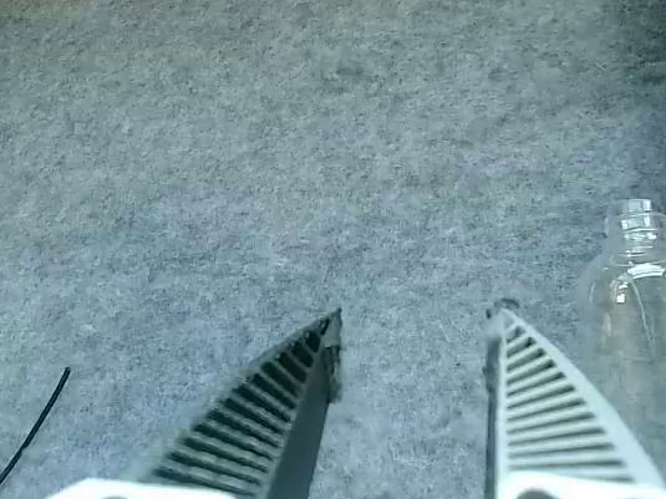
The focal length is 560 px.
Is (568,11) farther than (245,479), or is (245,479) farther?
(568,11)

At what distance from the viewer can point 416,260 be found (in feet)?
0.743

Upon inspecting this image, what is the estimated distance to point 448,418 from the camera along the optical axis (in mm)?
200

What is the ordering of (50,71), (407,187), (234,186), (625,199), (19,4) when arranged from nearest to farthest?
(625,199), (407,187), (234,186), (50,71), (19,4)

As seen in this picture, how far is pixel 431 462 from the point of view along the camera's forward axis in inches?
7.74

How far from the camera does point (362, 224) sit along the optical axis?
240 mm

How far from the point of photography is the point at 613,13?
24.7cm

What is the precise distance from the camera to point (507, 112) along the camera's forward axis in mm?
242

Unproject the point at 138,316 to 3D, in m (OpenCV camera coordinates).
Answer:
(-0.085, 0.029, 0.252)

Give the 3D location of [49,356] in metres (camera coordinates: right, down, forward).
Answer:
(-0.125, 0.047, 0.256)

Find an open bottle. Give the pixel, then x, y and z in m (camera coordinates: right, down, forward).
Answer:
[639, 291], at (0.111, 0.015, 0.199)

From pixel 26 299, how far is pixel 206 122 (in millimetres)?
119

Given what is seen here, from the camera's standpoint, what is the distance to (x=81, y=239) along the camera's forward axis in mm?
277

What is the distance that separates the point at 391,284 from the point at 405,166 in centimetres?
5.5

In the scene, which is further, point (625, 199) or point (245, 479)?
point (625, 199)

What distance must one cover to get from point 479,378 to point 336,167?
0.111 metres

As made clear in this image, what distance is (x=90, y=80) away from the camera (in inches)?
12.54

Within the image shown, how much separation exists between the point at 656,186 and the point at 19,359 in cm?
27.9
